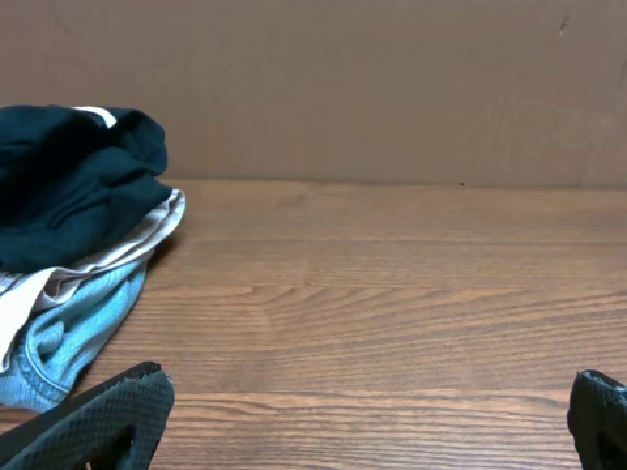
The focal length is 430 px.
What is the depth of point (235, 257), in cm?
44.1
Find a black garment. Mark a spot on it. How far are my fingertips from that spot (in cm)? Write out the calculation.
Where the fingertips would meet: pixel (366, 386), depth: about 9.5 cm
Black garment: pixel (58, 188), depth: about 31.1 cm
Forward = object depth - fingertip depth = 31.1 - 9.5 = 21.6 cm
Right of the fingertips: about -23.0 cm
Down from the fingertips: about -6.9 cm
Straight-line distance = sqrt(forward^2 + right^2 + down^2) = sqrt(21.6^2 + (-23.0)^2 + (-6.9)^2) = 32.3 cm
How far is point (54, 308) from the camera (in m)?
0.286
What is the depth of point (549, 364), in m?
0.331
